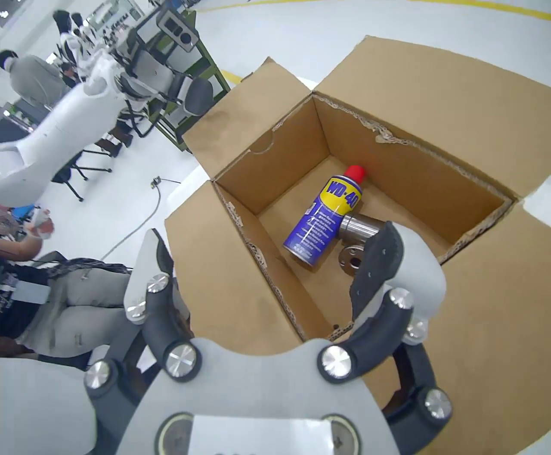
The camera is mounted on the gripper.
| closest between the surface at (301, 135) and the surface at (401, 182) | The surface at (401, 182) |
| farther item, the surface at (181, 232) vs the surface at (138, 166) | The surface at (138, 166) |
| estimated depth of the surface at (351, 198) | 0.344m |
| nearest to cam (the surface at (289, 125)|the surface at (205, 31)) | The surface at (289, 125) |
